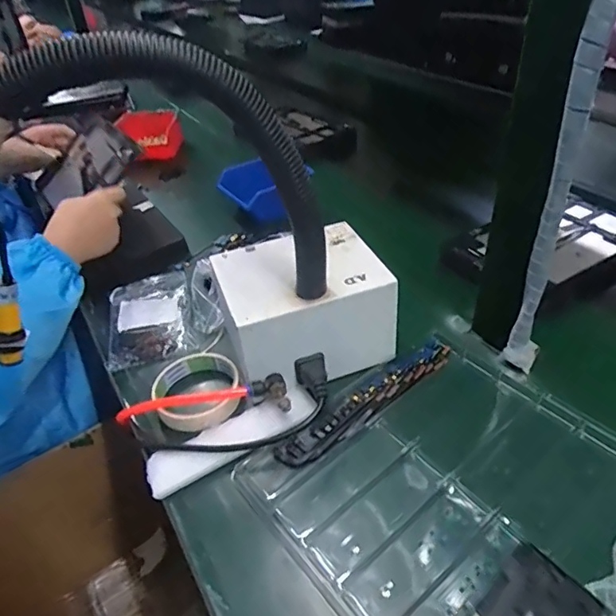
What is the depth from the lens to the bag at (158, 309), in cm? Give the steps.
Opposite edges: (109, 329), (219, 302)
Real span parallel to the image plane ≈ 13.9 cm
Span in pixels = √((219 − 109)² + (329 − 302)²) = 113 px
Focal length ≈ 500 px
Distance from the camera = focal length × real span / span in pixels = 500 × 13.9 / 113 = 61.5 cm
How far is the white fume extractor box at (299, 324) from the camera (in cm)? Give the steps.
Opposite edges: (225, 326), (398, 284)
Real span parallel to the image plane ≈ 18.5 cm
Span in pixels = √((398 − 225)² + (326 − 284)²) = 178 px
Distance from the camera = focal length × real span / span in pixels = 500 × 18.5 / 178 = 52.0 cm
